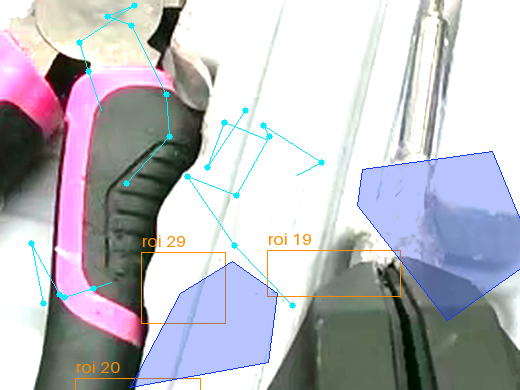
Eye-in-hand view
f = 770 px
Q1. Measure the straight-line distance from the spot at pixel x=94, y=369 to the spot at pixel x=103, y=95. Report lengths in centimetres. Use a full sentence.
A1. The real-world distance between the spot at pixel x=94, y=369 and the spot at pixel x=103, y=95 is approximately 4.3 cm.

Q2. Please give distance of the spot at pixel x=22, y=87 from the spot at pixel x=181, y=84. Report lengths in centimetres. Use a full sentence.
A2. As the crow flies, the spot at pixel x=22, y=87 to the spot at pixel x=181, y=84 is 2.6 cm.

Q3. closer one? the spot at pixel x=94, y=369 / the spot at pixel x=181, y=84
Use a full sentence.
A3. Between the spot at pixel x=94, y=369 and the spot at pixel x=181, y=84, the one closer to the camera is the spot at pixel x=94, y=369.

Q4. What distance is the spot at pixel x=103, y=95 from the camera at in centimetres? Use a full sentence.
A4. Seen from the camera, the spot at pixel x=103, y=95 lies at a depth of 12.3 cm.

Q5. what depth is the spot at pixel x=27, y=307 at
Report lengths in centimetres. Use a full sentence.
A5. Judging by eye, the spot at pixel x=27, y=307 is 11.8 cm from the camera.

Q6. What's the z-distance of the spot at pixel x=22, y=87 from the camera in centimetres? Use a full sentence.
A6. The distance from the camera to the spot at pixel x=22, y=87 is 12.6 cm.

